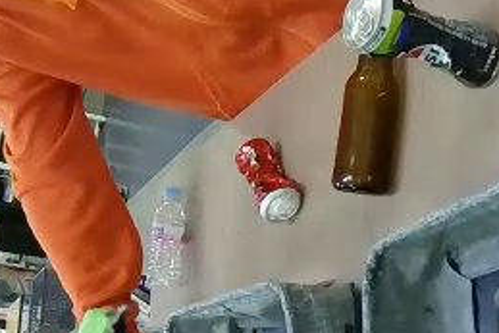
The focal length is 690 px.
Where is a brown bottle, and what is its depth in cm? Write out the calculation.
Pixel: (372, 93)
Edge pixels: (341, 121), (398, 128)
Span in pixels = √((398 - 341)² + (128 - 121)²) = 57 px
True span ≈ 5.7 cm
Depth = focal length · true span / span in pixels = 690 · 5.7 / 57 = 69.0 cm
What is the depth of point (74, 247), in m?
0.89
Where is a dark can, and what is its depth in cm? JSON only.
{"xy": [382, 25], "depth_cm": 51.8}
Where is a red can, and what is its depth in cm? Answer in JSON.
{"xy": [280, 199], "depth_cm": 81.4}
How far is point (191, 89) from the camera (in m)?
0.96
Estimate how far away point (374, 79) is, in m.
0.68
